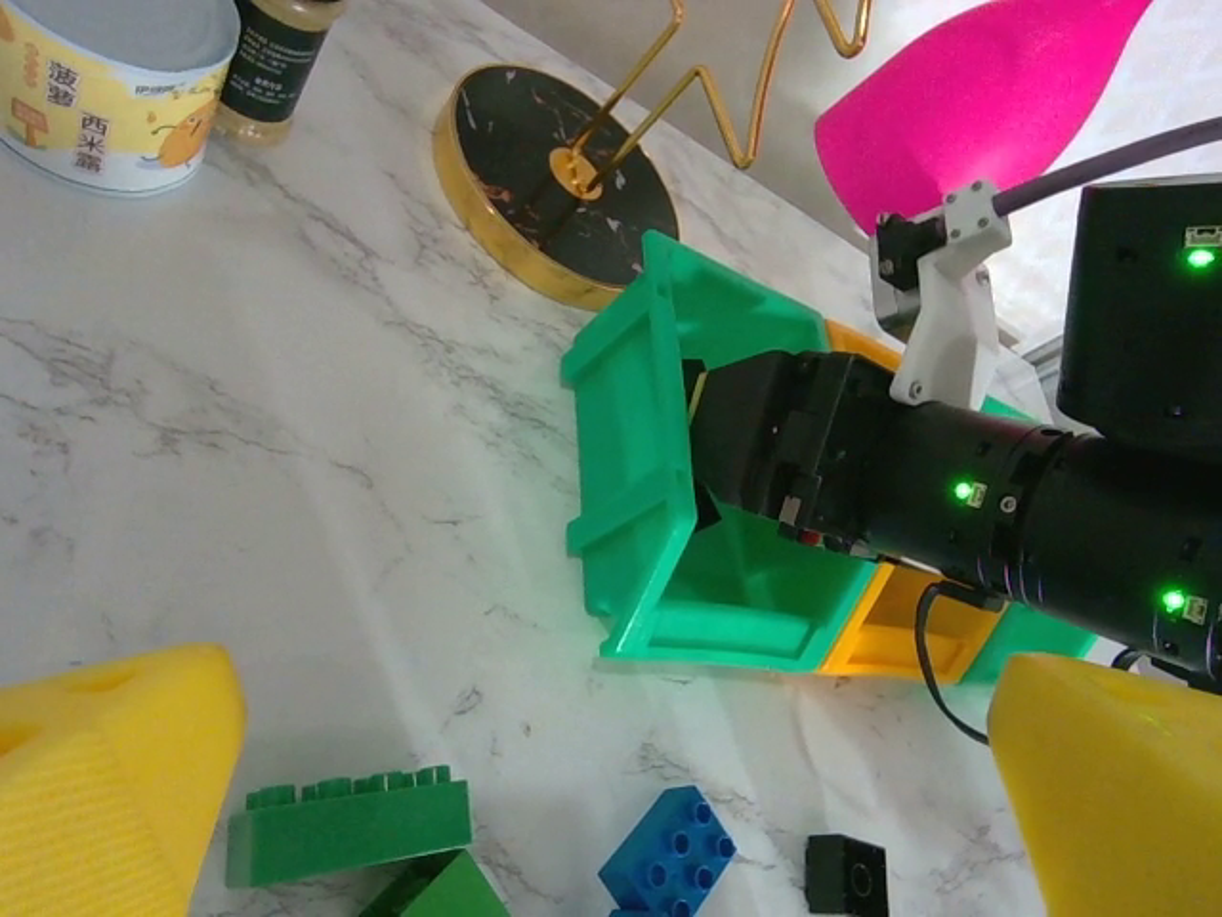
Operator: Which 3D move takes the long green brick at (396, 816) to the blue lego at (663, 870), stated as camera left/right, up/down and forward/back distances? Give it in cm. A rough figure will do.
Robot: 8 centimeters right; 5 centimeters down; 5 centimeters forward
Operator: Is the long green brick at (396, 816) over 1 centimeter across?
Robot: yes
